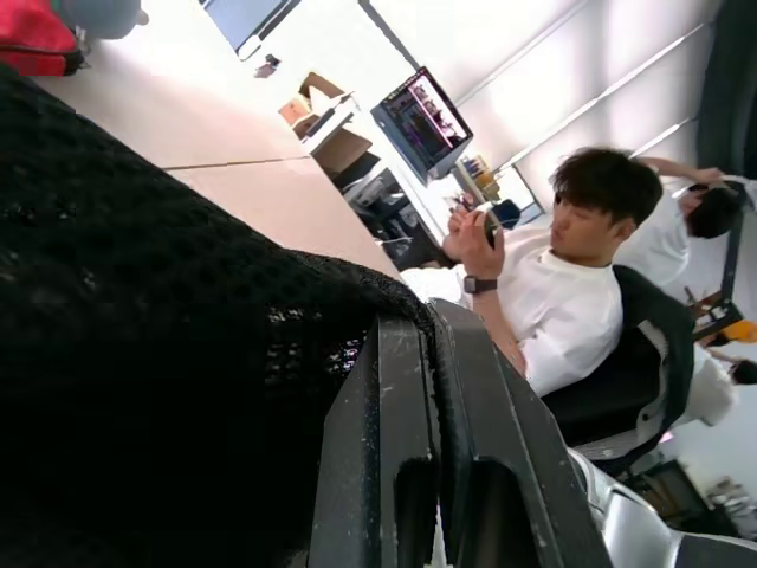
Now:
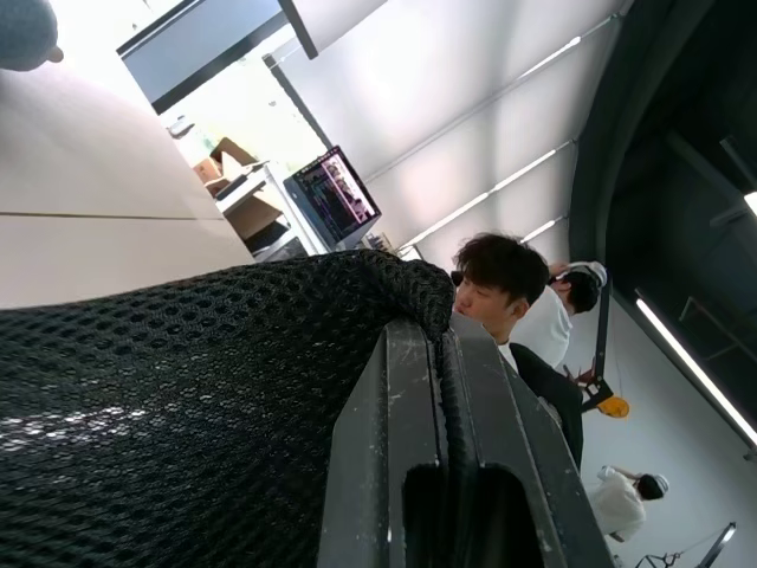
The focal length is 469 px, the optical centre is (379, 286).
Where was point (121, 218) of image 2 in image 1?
[214, 167]
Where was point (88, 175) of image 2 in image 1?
[182, 130]
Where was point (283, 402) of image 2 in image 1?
moved
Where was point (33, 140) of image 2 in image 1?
[133, 103]
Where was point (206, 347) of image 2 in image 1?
moved
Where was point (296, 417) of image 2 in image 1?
moved
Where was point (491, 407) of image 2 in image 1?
on the gripper
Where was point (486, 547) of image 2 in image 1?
on the gripper
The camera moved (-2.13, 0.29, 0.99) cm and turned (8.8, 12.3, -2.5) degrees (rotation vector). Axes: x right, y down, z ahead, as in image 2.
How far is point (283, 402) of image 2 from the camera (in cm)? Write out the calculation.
Match in image 1: it moved, so can't triangulate
Depth ≈ 10.3 cm
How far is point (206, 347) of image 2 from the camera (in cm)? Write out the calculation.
Match in image 1: it moved, so can't triangulate
Depth ≈ 10.8 cm
